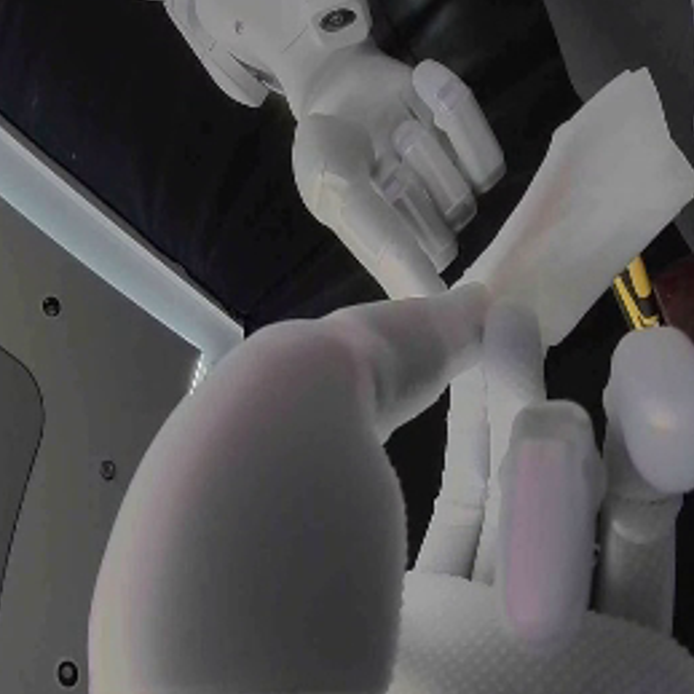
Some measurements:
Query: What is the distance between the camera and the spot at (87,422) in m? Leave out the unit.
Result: 1.14
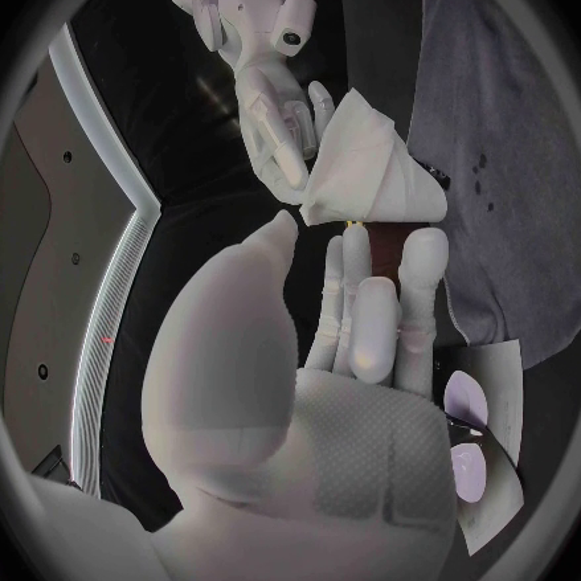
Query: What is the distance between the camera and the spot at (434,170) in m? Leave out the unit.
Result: 0.17
